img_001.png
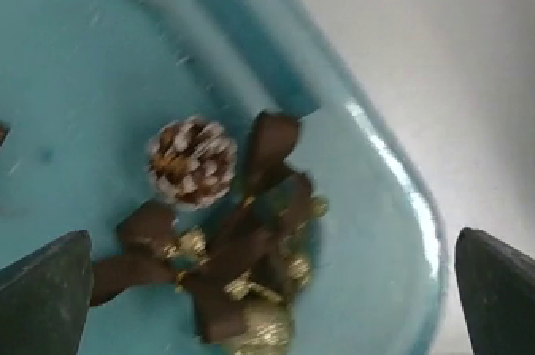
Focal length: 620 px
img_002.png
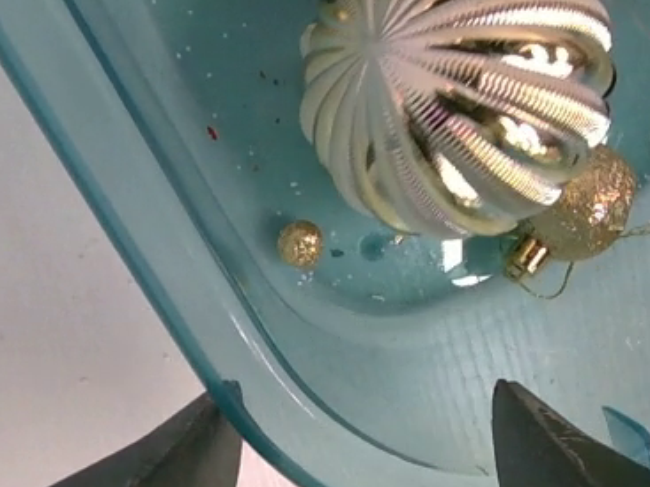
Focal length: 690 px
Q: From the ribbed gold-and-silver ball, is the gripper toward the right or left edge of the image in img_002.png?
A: left
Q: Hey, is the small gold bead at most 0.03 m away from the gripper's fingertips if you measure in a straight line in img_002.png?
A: no
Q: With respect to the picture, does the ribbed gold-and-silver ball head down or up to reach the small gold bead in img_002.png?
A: down
